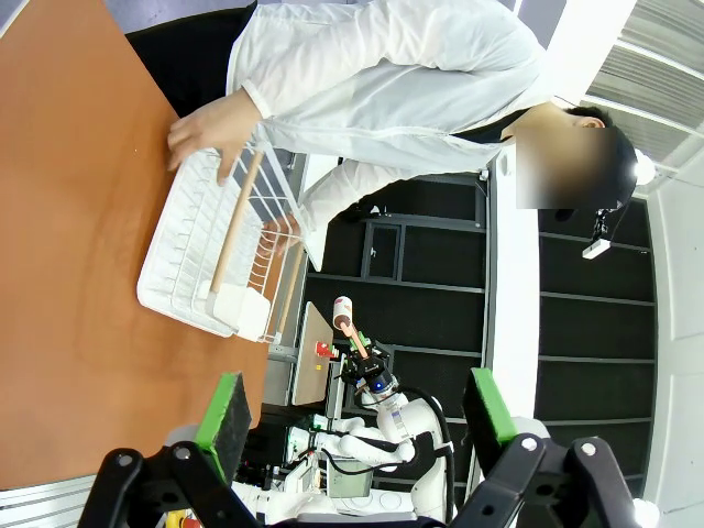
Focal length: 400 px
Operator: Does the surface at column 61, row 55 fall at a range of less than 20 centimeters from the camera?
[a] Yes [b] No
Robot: b
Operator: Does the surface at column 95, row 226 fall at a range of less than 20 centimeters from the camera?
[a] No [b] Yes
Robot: a
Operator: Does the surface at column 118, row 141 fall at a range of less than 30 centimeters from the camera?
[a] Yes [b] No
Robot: b
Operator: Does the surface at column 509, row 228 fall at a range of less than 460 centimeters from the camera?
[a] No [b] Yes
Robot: b
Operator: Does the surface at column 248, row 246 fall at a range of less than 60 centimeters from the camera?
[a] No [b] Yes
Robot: a
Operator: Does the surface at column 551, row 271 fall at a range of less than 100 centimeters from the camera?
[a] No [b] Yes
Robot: a
